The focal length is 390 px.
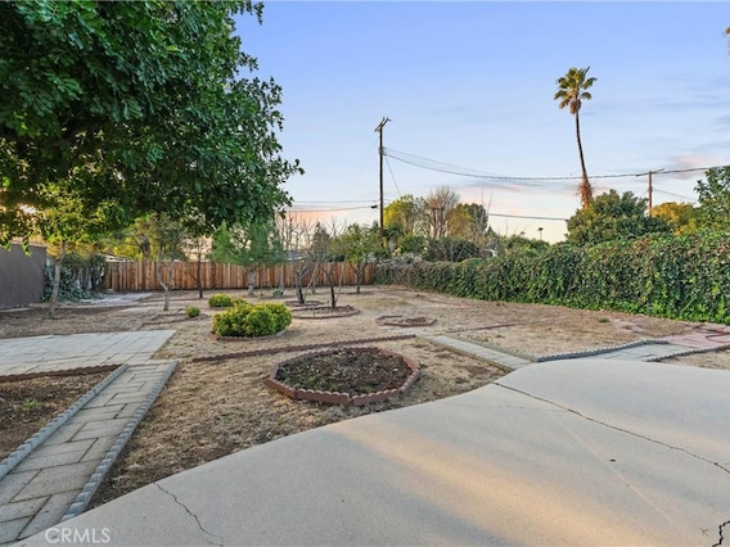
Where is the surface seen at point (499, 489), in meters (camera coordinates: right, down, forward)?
(0.63, 1.02, 1.81)

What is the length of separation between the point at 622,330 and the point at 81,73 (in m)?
7.63

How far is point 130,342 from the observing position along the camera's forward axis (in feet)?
20.2

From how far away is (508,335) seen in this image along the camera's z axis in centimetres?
621

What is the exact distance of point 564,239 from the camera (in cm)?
1443

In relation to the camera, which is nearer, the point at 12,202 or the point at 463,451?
the point at 463,451

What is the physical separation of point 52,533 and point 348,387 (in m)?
2.17

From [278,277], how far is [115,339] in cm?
1385

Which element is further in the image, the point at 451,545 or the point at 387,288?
the point at 387,288

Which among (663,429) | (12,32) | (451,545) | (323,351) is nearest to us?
(451,545)

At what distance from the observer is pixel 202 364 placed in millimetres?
4806

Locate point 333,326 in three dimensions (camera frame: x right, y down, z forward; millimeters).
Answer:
(-620, 1063, 7728)

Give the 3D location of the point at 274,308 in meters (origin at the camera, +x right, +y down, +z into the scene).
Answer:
(-1.61, 0.63, 6.94)

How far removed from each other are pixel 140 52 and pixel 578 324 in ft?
25.6

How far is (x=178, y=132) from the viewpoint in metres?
2.49

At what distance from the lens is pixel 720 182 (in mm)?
8593

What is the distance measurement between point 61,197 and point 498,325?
6.79 m

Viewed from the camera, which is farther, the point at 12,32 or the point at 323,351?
the point at 323,351

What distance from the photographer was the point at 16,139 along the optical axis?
249 centimetres

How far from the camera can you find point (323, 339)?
20.5 ft

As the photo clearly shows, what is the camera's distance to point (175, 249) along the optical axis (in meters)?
12.8

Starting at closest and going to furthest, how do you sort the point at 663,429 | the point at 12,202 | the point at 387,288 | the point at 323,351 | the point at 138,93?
1. the point at 138,93
2. the point at 663,429
3. the point at 12,202
4. the point at 323,351
5. the point at 387,288

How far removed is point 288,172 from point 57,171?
5.72 feet
